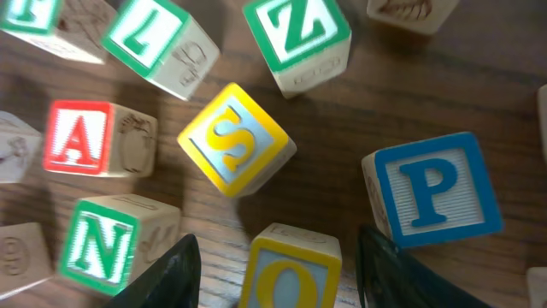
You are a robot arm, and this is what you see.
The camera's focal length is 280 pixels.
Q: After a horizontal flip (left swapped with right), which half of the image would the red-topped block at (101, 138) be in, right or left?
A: right
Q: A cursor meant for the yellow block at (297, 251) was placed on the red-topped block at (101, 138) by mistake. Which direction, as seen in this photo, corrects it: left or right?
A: right
